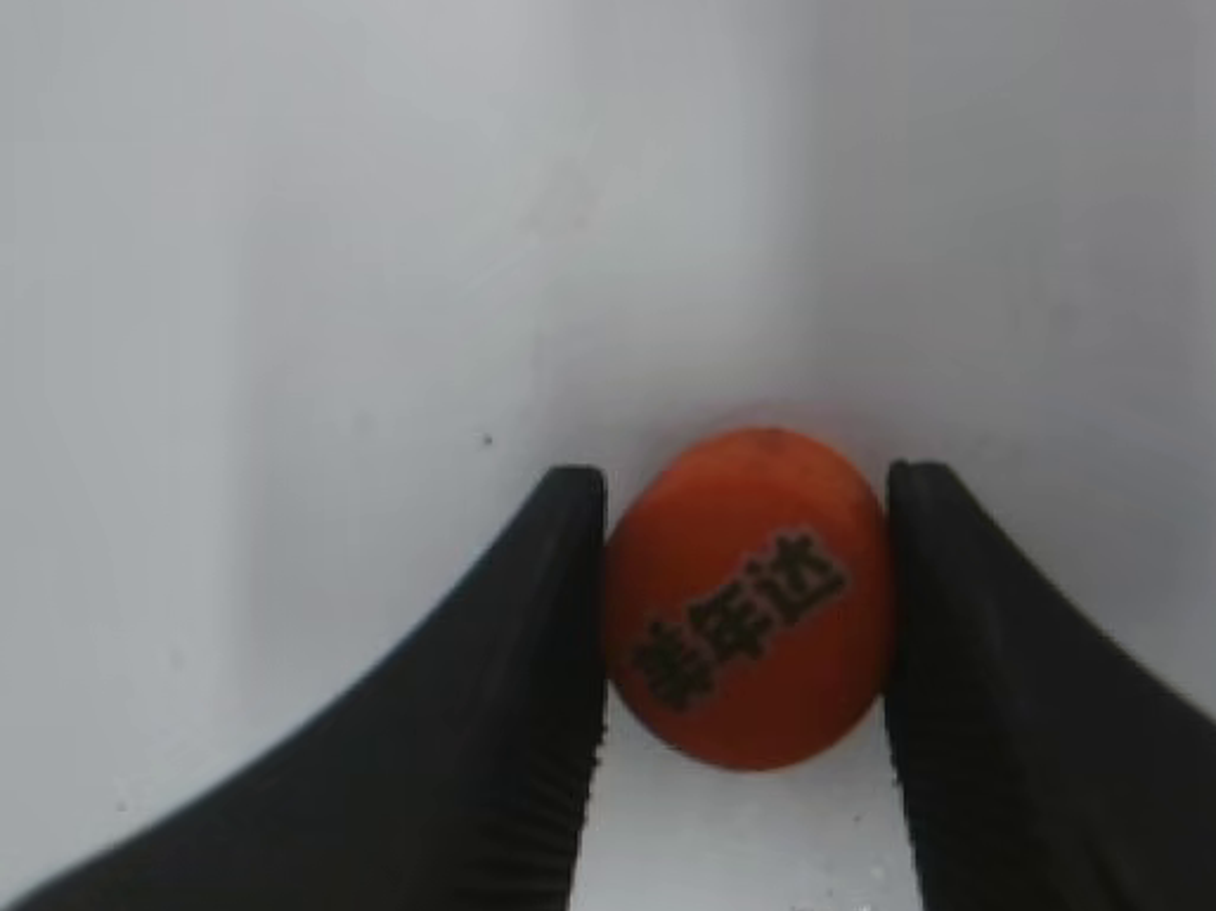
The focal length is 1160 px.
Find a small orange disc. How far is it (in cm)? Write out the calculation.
Position in the image: (748, 576)
Opposite edges: (606, 598), (893, 598)
Span in the image = 893 − 606 = 287 px
True span ≈ 2.6 cm
Distance = focal length × true span ÷ span in the image = 1160 × 2.6 ÷ 287 = 10.5 cm
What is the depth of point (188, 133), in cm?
13.5
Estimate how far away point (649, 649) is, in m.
0.106
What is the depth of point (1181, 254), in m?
0.123
